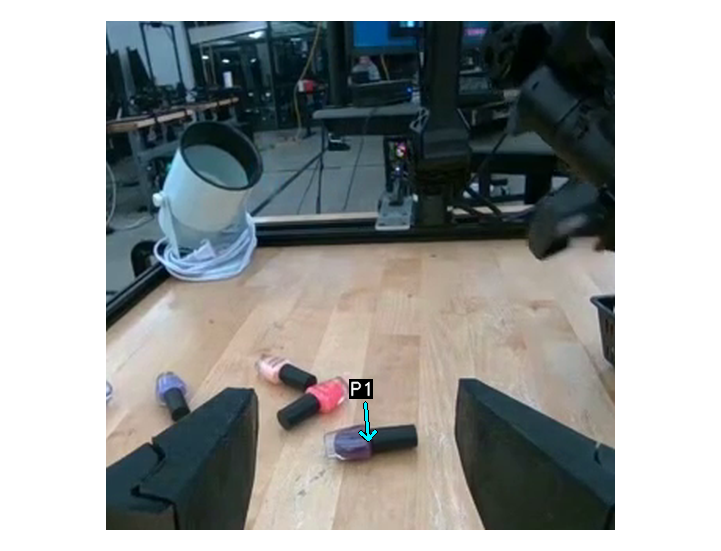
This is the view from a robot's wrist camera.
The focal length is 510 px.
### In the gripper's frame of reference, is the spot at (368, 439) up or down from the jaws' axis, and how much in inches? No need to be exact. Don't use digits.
down by six inches

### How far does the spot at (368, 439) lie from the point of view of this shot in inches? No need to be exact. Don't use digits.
fourteen inches

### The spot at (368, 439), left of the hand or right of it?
right

